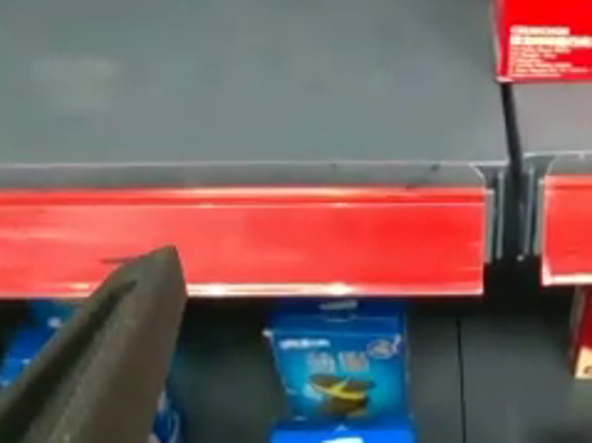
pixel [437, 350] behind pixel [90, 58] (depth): 0.39 metres.
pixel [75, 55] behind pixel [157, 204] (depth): 0.06 metres.
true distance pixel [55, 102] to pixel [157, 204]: 0.07 metres.
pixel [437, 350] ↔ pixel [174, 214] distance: 0.50 metres.
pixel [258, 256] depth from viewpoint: 0.31 metres.
